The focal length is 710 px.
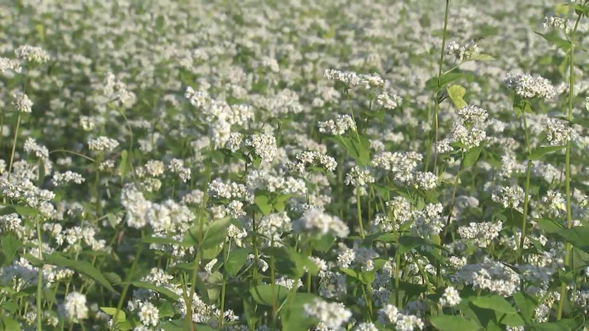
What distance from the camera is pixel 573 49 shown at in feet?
10.9

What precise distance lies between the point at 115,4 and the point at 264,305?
9.45 m

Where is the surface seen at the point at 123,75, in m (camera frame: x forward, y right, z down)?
(7.23, -1.75, -0.92)

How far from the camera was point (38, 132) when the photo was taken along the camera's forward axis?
5.46 m

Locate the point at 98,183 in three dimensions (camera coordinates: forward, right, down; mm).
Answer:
(5082, -1408, 131)

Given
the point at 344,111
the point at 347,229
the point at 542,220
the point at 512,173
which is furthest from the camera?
the point at 344,111

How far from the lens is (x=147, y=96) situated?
22.8ft

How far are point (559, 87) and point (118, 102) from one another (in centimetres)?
392

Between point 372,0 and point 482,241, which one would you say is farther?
point 372,0

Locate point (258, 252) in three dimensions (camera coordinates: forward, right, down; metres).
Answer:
(3.12, -0.16, 0.39)

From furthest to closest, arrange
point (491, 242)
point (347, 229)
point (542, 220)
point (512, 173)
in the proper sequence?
1. point (512, 173)
2. point (491, 242)
3. point (542, 220)
4. point (347, 229)

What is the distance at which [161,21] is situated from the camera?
31.9 feet

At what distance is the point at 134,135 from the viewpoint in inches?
237

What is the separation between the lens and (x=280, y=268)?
2768 millimetres

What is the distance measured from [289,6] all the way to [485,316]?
387 inches

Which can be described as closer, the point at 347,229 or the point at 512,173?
the point at 347,229

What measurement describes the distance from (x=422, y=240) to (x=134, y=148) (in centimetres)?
338

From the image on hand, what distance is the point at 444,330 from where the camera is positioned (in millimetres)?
2482

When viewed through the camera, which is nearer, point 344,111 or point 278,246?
point 278,246

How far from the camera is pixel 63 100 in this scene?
724 cm

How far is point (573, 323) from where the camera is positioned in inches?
107

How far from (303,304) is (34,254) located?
5.68 ft

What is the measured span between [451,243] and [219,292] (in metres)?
1.75
